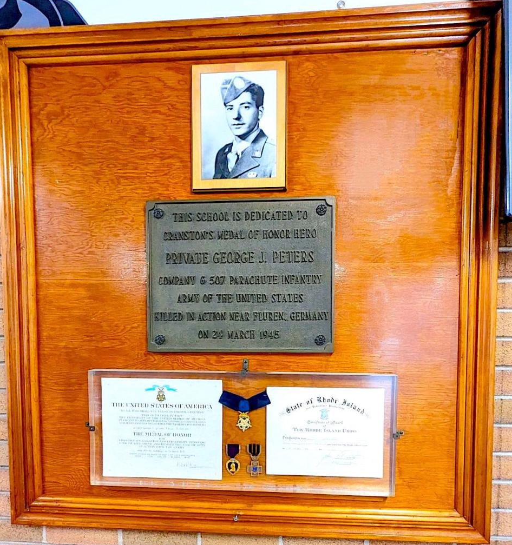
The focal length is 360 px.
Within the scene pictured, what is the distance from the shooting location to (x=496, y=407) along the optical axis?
3.89 feet

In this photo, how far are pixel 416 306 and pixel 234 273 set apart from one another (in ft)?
2.01

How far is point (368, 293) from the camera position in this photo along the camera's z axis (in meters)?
1.19

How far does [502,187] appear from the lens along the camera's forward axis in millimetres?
1148

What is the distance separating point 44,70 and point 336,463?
1.67 meters

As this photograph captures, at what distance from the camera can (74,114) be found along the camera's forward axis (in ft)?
4.06

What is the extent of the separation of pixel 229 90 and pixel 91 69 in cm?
48

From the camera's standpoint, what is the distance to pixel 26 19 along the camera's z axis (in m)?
1.26

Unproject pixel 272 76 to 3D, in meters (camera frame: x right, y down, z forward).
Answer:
(0.05, -0.64, 1.17)

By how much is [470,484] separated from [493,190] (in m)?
0.95

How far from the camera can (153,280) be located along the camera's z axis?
1.23 m

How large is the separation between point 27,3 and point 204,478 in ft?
5.76

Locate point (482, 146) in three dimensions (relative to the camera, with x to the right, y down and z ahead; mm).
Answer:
(711, -397, 1132)

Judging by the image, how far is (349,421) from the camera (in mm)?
1209

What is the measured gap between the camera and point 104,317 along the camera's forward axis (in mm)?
1254

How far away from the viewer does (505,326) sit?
3.86 ft

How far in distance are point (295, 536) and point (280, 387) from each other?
51 cm

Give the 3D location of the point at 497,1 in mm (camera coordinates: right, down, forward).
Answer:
(718, -807, 1073)
